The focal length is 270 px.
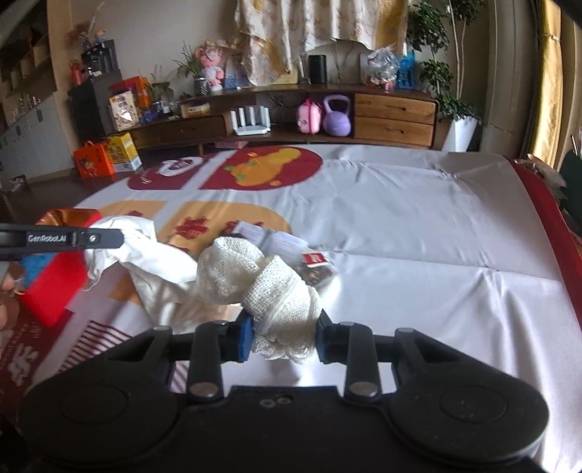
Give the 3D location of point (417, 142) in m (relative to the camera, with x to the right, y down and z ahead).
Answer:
(0.818, -0.654, 1.446)

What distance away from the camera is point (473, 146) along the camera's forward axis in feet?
4.721

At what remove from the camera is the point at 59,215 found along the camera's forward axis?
37.9 centimetres

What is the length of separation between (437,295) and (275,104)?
192.0 cm

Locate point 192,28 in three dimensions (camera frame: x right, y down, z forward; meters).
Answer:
(-0.714, -1.684, 1.481)

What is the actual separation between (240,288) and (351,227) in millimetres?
253

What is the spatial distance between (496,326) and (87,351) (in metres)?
0.440

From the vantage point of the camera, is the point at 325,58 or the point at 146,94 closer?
the point at 325,58

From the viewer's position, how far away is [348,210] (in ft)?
1.274

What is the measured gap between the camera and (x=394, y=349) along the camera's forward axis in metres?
0.085

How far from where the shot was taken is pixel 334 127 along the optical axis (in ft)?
5.069

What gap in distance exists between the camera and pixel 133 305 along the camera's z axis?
10.68 inches

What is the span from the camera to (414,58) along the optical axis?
1300 millimetres

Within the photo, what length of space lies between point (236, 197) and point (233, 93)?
150.6cm

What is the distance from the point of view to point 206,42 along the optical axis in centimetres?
151.7

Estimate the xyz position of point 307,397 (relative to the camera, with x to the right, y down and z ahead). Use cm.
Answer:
(0.5, 3.4, 5.5)

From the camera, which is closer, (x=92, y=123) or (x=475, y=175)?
(x=475, y=175)

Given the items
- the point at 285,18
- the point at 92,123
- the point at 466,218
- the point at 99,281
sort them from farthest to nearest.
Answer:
1. the point at 92,123
2. the point at 285,18
3. the point at 466,218
4. the point at 99,281

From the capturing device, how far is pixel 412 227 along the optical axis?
0.348 m

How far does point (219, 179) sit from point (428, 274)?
39.7cm

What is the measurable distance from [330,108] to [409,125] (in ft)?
1.655

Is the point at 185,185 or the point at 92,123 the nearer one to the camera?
the point at 185,185

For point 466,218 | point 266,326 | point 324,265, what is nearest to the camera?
point 266,326
